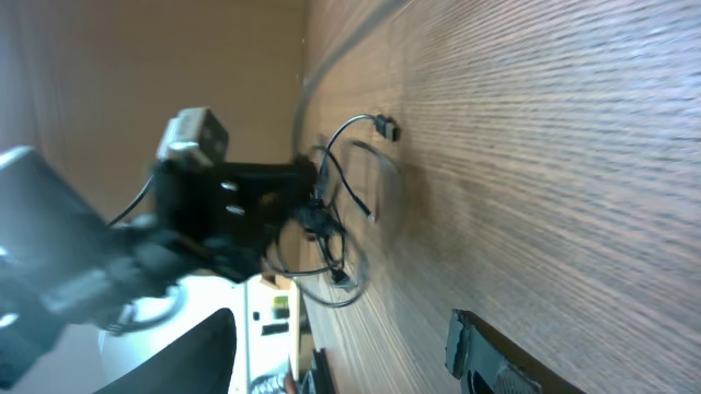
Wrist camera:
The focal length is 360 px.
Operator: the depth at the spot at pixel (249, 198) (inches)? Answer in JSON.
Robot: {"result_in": 9.7}
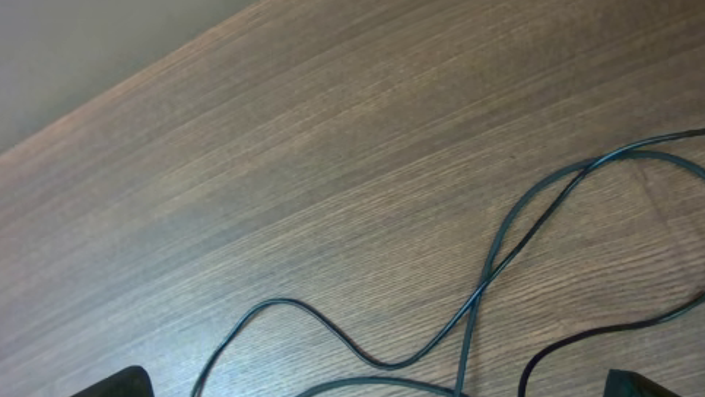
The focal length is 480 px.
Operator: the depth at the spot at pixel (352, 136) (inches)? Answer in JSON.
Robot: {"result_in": 14.5}
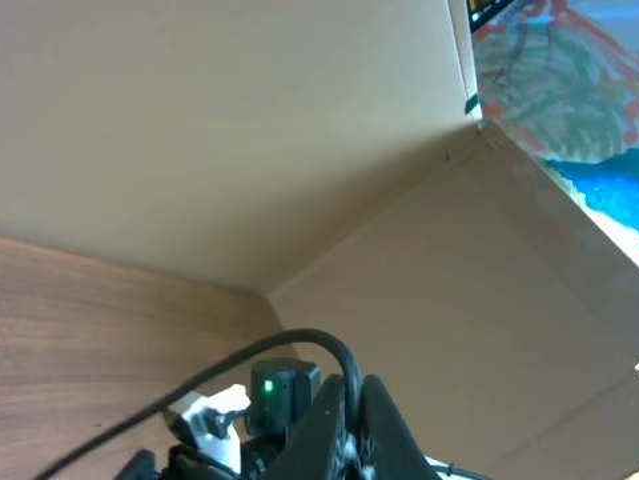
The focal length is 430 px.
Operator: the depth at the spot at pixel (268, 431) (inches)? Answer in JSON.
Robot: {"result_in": 16.3}
